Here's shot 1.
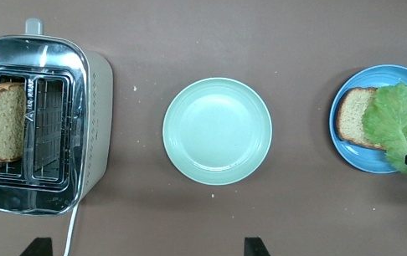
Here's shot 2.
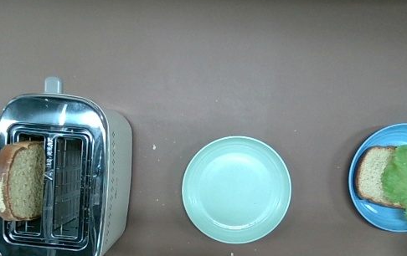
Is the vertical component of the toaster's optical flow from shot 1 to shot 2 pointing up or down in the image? down
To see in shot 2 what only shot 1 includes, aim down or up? down
